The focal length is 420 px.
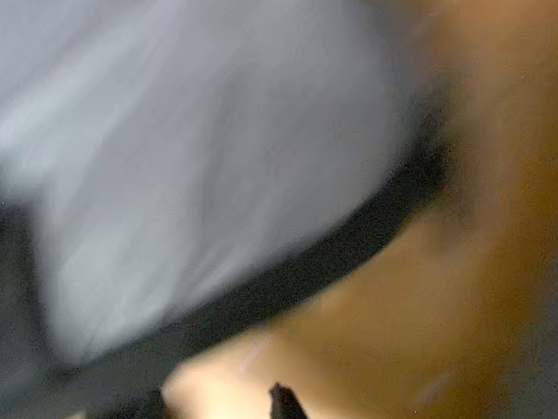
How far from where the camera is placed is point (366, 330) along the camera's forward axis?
11.4 cm

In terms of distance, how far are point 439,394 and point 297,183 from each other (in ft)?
0.189

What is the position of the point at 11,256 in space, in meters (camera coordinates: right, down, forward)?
(-0.082, 0.014, 0.116)

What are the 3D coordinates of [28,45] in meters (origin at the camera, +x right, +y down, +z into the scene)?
(-0.075, -0.046, 0.110)

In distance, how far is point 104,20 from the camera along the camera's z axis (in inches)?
4.26

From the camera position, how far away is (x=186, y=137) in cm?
11.0

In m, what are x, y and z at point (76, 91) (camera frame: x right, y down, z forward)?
(-0.058, -0.032, 0.110)

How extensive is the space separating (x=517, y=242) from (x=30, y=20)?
14.0cm

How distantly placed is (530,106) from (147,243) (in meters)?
0.099

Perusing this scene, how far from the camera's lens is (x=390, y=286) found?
11.3 cm

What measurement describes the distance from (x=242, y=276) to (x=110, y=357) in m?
0.046

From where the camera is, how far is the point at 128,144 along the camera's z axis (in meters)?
0.110

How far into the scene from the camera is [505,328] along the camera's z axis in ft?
0.361

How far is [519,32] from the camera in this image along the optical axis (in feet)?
0.354

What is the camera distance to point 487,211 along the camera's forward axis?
4.31 inches

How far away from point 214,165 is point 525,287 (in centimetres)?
7.7

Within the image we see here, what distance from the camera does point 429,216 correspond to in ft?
0.364

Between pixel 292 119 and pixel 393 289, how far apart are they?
0.047 meters
